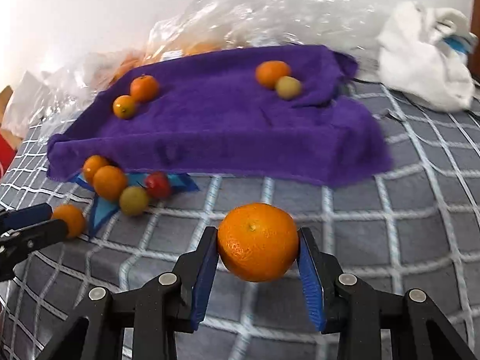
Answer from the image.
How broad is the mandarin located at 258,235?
0.037 m

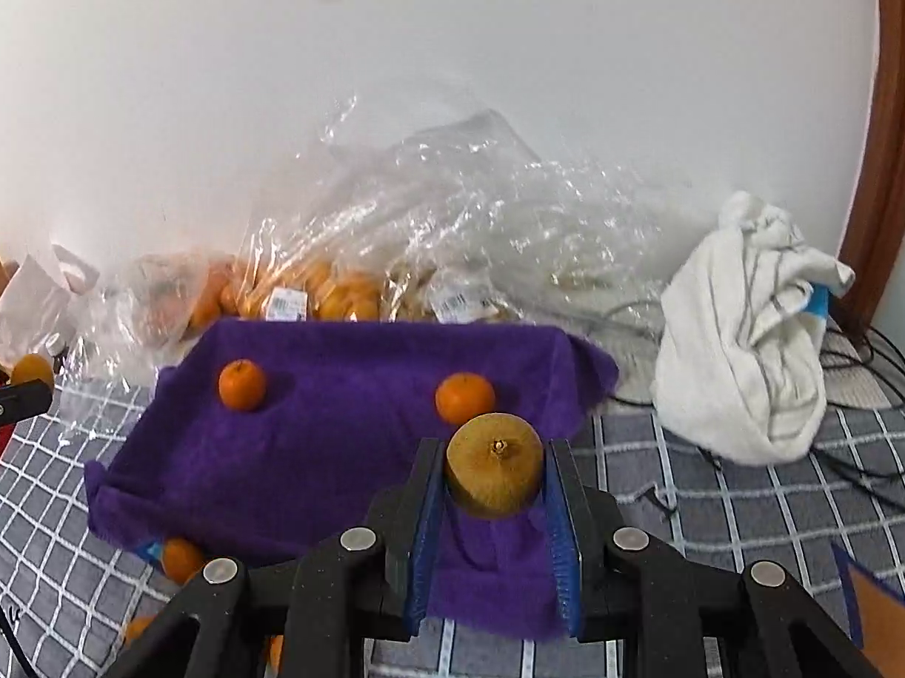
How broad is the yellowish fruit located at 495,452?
0.023 m

